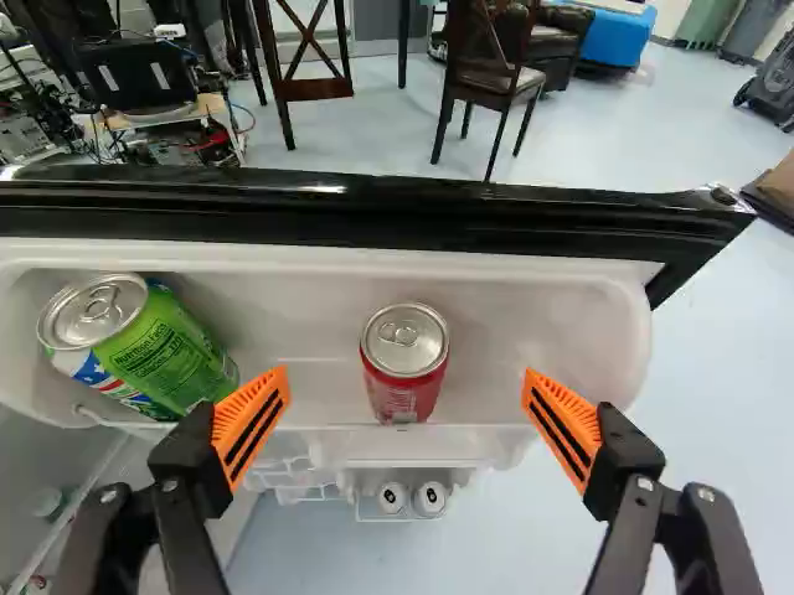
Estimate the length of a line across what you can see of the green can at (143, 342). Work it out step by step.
Actual span ≈ 6.2 cm
Endpoints: (118, 391), (170, 290)
Apparent span = √((170 − 118)² + (391 − 290)²) = 114 px
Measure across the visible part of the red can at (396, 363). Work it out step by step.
Actual span ≈ 4.7 cm
Endpoints: (364, 363), (446, 363)
Apparent span = 446 − 364 = 82 px
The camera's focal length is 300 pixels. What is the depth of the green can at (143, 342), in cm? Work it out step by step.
Depth = focal length × actual span / apparent span = 300 × 6.2 / 114 = 16.3 cm
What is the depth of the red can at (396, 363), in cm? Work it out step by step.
Depth = focal length × actual span / apparent span = 300 × 4.7 / 82 = 17.2 cm
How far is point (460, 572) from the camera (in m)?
0.648
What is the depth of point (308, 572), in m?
0.635
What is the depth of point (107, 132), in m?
1.196
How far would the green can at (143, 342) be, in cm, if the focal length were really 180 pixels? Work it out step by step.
Depth = focal length × actual span / apparent span = 180 × 6.2 / 114 = 9.8 cm
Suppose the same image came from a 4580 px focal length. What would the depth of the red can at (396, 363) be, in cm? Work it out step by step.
Depth = focal length × actual span / apparent span = 4580 × 4.7 / 82 = 262.5 cm
